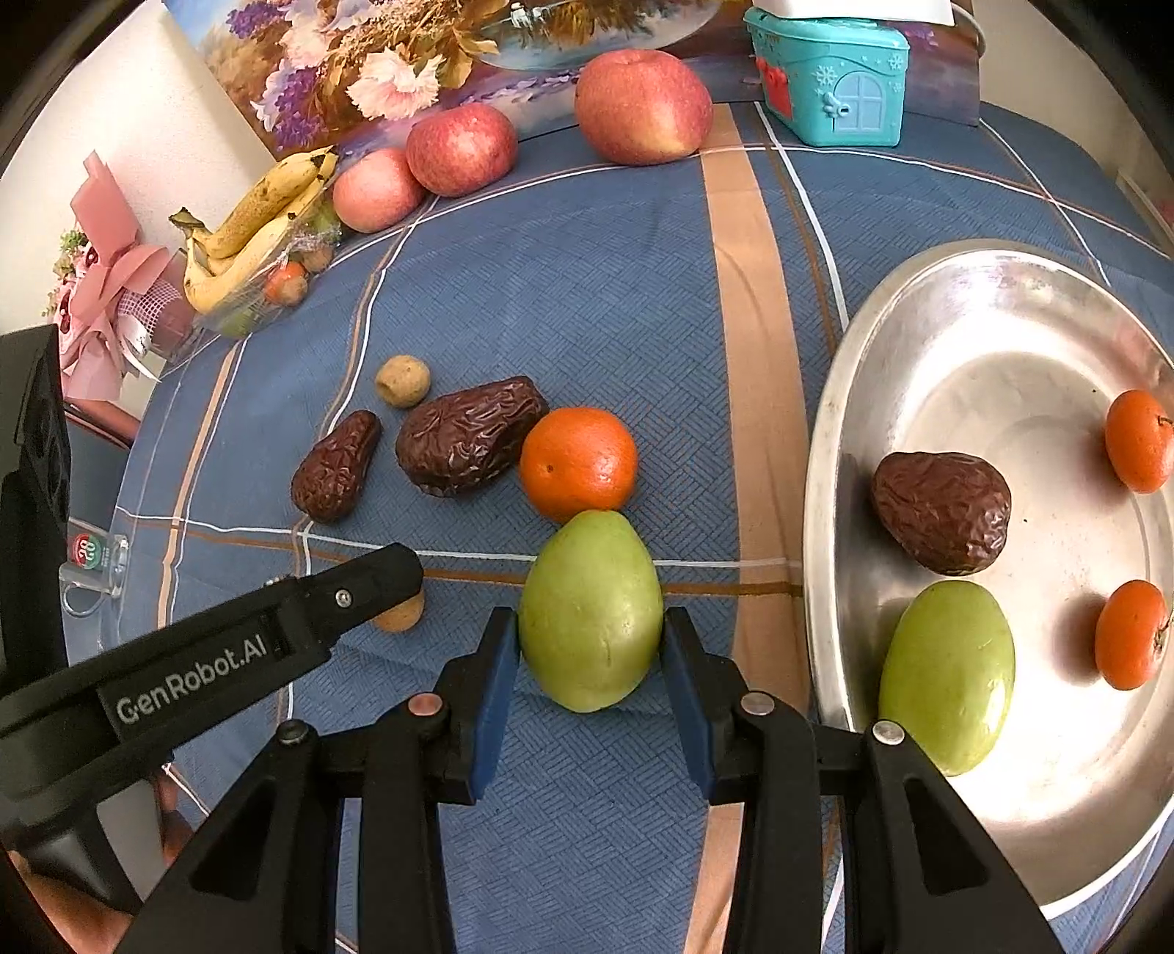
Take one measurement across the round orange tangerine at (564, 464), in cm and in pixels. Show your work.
True size ≈ 3.5 cm
Edges: (519, 475), (636, 449)
Apparent size = √((636 - 519)² + (475 - 449)²) = 120 px
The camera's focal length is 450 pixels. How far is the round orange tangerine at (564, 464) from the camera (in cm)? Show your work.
Depth = focal length · true size / apparent size = 450 · 3.5 / 120 = 13.1 cm
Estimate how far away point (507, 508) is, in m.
0.15
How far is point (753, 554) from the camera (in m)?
0.12
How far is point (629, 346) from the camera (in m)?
0.15
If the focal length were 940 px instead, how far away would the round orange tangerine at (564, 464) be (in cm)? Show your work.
Depth = focal length · true size / apparent size = 940 · 3.5 / 120 = 27.4 cm
